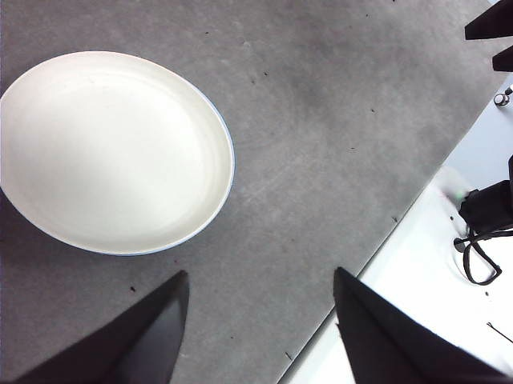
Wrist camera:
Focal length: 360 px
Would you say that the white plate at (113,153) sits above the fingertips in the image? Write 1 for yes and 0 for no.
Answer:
1.
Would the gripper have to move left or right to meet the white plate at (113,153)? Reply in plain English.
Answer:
To line up with the white plate at (113,153), the gripper must shift left.
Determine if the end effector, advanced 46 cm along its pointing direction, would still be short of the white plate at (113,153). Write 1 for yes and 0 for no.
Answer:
0
